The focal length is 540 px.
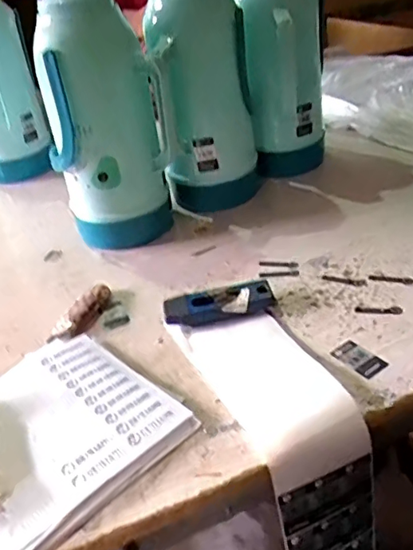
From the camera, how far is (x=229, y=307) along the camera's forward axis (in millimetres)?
660

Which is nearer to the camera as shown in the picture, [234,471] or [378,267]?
[234,471]

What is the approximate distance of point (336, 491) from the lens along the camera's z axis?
0.522 metres

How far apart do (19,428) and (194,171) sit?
503mm

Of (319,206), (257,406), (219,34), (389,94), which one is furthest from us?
(389,94)

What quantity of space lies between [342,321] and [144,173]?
1.254 ft

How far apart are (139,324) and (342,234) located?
0.323 m

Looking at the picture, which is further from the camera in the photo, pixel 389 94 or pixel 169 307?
pixel 389 94

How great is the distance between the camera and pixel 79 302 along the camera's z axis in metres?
0.708

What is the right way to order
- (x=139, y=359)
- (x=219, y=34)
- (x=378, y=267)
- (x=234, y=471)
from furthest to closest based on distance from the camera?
1. (x=219, y=34)
2. (x=378, y=267)
3. (x=139, y=359)
4. (x=234, y=471)

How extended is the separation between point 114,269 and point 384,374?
16.48 inches

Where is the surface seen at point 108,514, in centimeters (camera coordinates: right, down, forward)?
(-8.1, 19.8, 46.3)

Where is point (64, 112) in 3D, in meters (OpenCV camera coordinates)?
(-0.194, -0.222, 0.732)

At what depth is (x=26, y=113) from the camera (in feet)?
3.514

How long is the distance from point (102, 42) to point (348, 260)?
0.453 metres

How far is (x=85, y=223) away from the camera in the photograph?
0.871 meters

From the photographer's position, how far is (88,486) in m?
0.480

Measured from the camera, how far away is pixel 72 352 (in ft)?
2.090

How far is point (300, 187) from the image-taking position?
3.223 ft

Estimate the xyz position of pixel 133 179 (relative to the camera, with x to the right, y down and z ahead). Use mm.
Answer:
(-114, -148, 838)

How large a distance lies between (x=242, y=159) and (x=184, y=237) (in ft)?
0.657

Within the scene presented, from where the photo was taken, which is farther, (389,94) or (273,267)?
(389,94)

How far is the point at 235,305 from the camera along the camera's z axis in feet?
2.167
